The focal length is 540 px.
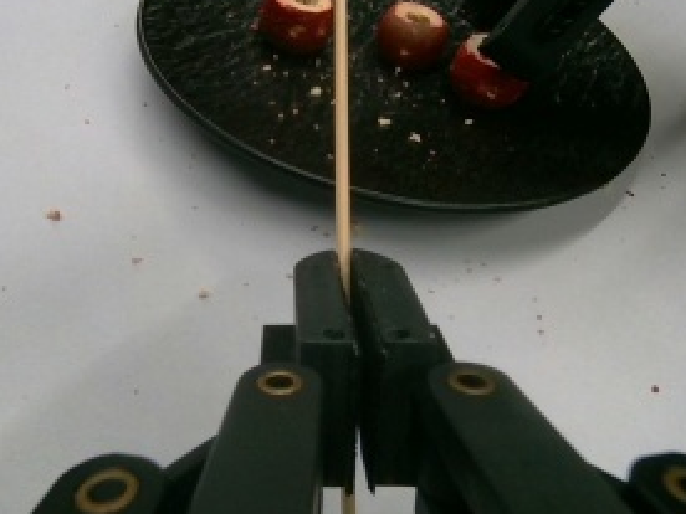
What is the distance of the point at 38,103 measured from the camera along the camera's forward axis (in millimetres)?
194

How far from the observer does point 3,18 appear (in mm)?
224

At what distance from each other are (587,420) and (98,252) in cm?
14.9

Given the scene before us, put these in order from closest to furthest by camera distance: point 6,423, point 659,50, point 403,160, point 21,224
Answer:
point 6,423
point 21,224
point 403,160
point 659,50

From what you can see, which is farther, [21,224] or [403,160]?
[403,160]

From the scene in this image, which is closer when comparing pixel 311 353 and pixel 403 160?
pixel 311 353

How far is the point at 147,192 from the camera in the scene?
0.177m

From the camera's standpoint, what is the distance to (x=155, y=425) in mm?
129

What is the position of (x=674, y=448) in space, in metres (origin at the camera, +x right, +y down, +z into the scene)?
(0.089, 0.052, 0.154)

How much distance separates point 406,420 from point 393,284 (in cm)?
2.4

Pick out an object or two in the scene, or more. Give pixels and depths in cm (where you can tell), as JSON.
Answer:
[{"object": "black plate", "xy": [259, 117], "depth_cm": 18.6}, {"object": "wooden skewer", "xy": [339, 117]}]

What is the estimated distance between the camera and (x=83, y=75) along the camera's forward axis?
0.687 feet

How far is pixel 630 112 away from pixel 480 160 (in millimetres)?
69

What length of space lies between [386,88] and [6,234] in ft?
0.497

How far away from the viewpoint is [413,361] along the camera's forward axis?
0.249 ft

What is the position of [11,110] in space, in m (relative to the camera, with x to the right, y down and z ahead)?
(-0.123, -0.055, 0.189)

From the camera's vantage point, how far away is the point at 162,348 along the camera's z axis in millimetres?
143

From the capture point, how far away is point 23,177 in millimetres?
171
